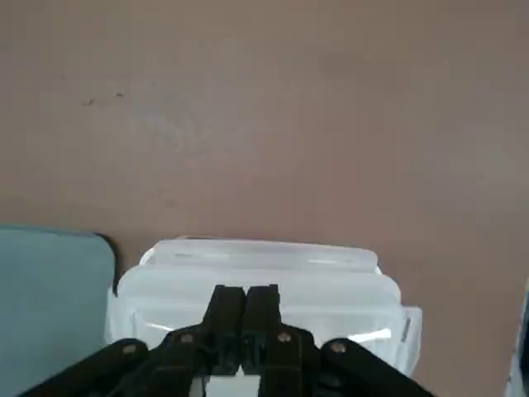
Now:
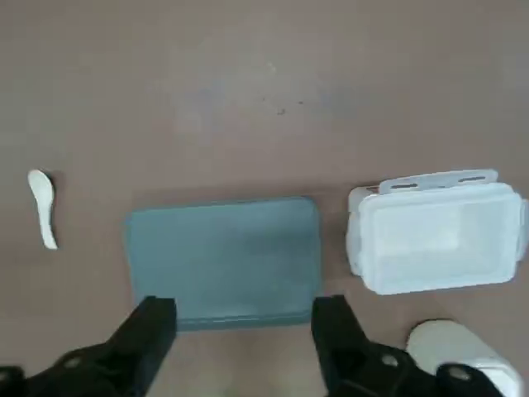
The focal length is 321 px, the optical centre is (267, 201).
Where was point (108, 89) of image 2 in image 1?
out of view
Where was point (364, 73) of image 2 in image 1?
[215, 70]
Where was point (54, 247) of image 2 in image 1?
out of view
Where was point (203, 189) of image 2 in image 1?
out of view
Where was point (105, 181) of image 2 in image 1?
out of view
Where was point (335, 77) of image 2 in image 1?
[172, 67]
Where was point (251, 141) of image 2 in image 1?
[30, 134]
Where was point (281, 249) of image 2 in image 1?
[48, 310]
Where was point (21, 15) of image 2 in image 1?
out of view
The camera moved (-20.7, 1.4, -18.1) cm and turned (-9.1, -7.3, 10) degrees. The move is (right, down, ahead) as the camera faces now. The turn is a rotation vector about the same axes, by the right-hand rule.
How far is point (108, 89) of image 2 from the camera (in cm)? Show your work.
Same point in image 1: out of view, so can't triangulate
Estimated depth ≈ 53.8 cm
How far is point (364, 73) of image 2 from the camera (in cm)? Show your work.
Same point in image 1: (215, 70)
Lens distortion: small
With the camera's turn undone = (215, 70) rotated by (9.1, 7.3, -10) degrees = (226, 18)
Parallax in x = 226 − 364 = -138 px
Pixels from centre = 226 − 267 = -41 px
Depth = (focal length × move right − pixels from centre × move ahead) / parallax = (321 × (-20.7) − (-41) × (-18.1)) / (-138) = (-6644.7 − 742.1) / (-138) = -7386.8 / (-138) = 53.5 cm
